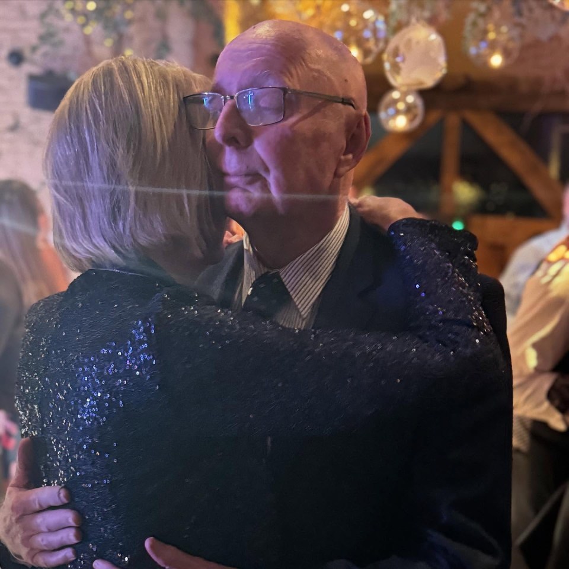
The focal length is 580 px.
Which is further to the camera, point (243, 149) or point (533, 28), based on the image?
point (533, 28)

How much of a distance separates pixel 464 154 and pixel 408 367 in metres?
4.37

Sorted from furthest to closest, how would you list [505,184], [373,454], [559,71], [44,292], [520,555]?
[505,184] → [559,71] → [520,555] → [44,292] → [373,454]

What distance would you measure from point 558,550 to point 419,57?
1233mm

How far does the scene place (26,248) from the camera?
1.07 metres

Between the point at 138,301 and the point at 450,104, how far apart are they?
3988 millimetres

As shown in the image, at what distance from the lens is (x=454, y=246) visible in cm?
69

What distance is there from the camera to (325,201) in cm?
68

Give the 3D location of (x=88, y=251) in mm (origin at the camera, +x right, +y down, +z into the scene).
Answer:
(-219, -37, 649)

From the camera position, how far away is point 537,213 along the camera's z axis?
15.6 ft

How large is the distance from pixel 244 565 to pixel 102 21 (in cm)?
116

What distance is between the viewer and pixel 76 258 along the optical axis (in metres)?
0.67

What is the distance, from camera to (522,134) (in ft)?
15.6

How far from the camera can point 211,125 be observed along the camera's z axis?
0.63 metres

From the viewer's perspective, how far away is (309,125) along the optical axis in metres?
0.63

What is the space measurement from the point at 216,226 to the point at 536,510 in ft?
4.28

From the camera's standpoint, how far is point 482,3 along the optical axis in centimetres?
180

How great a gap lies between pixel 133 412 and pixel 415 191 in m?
1.94

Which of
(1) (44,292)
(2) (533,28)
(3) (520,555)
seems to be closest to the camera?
(1) (44,292)

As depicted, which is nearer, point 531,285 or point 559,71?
point 531,285

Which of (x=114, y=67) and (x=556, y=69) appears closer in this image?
(x=114, y=67)

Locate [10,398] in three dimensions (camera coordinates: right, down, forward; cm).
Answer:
(-44, 18, 94)

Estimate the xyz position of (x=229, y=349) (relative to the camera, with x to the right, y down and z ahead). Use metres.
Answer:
(-0.05, 0.06, 0.58)
